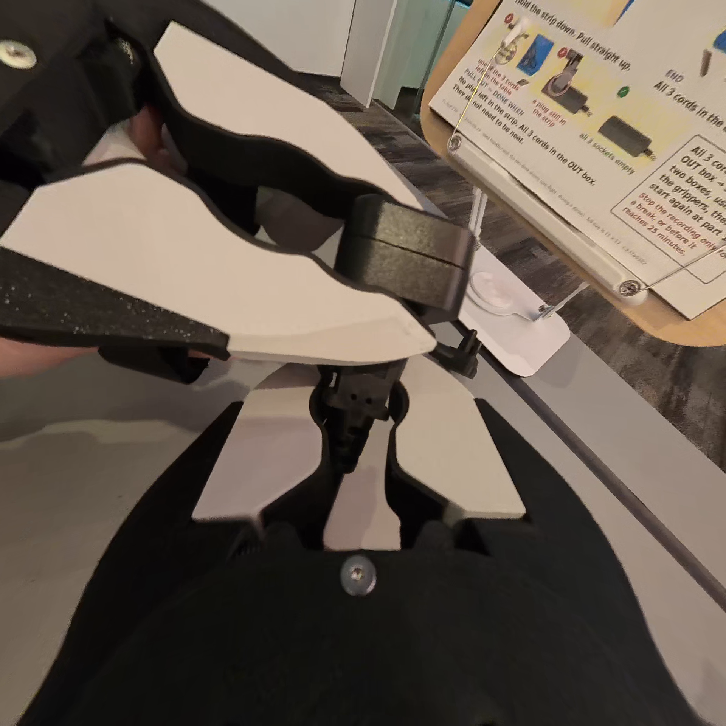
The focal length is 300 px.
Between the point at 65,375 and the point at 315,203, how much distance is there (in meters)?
0.226

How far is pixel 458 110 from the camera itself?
277mm

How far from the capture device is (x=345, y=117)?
250.2cm

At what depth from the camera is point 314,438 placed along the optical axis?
0.266 feet

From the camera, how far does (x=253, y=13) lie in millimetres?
2124

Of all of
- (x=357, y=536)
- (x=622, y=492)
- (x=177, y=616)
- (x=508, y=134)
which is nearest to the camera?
(x=177, y=616)

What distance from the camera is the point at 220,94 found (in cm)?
7.7

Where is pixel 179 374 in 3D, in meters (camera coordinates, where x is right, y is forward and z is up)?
(-0.053, 0.087, -0.003)

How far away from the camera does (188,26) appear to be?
7.8 cm

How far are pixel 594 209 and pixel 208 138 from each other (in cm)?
28.0

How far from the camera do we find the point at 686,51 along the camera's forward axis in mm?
200

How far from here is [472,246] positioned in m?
0.084

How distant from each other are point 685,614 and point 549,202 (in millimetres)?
361

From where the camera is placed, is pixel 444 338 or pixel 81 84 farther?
pixel 444 338

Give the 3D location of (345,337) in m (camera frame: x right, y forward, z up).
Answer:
(-0.004, 0.074, 0.006)

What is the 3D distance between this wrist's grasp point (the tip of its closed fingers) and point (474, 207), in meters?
0.297

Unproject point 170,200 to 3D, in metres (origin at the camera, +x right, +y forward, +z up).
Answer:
(-0.040, 0.064, 0.034)

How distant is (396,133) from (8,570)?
3.304 meters

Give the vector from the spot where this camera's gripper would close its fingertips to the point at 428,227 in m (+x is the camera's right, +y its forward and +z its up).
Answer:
(0.018, -0.066, 0.029)

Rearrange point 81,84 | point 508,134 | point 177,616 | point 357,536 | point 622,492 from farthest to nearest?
point 622,492 → point 508,134 → point 357,536 → point 81,84 → point 177,616

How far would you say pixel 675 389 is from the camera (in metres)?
1.793

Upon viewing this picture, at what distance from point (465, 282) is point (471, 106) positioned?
0.940ft

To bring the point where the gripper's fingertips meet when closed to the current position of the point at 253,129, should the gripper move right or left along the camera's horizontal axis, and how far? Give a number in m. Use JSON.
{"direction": "left", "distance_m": 0.027}

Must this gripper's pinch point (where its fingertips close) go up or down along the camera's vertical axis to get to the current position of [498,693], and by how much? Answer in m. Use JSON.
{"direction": "down", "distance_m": 0.049}

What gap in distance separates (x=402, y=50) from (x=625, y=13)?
3.539m

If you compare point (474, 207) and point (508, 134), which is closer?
point (508, 134)

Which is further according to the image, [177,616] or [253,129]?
[253,129]
